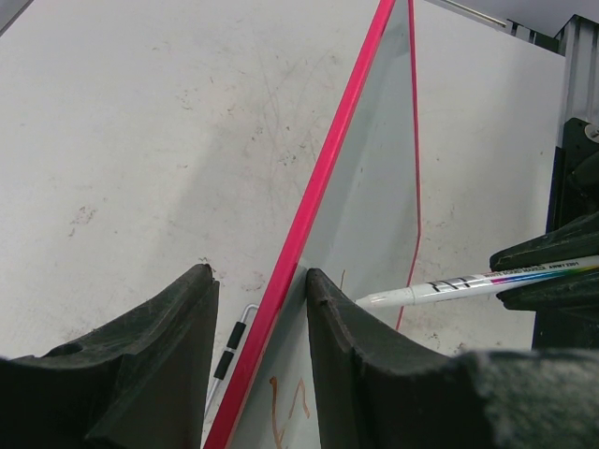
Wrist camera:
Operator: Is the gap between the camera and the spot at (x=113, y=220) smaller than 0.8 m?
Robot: yes
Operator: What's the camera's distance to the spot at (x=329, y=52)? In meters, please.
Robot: about 0.55 m
